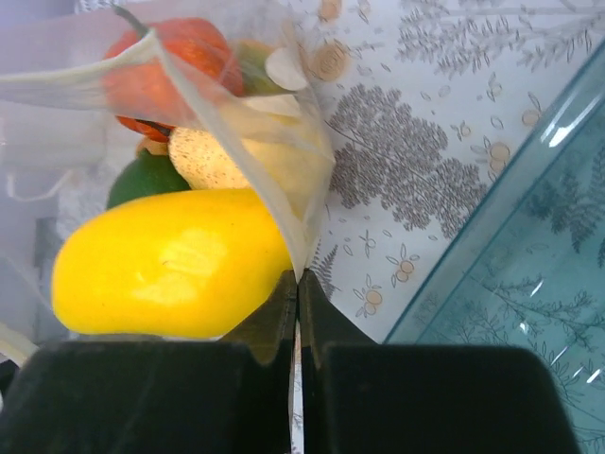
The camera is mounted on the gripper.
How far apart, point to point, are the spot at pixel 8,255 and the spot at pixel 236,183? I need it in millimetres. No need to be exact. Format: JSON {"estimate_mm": 623}
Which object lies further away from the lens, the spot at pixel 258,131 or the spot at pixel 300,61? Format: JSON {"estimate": "spot at pixel 300,61"}
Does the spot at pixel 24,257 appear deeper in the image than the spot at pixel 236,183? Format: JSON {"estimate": true}
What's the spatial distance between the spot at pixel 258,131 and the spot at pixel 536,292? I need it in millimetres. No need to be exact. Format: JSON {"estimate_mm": 187}
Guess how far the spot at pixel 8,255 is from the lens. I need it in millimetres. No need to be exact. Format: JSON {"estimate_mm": 606}
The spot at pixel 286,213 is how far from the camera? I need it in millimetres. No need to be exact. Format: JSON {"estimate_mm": 149}
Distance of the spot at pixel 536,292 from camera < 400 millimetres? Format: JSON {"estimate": true}
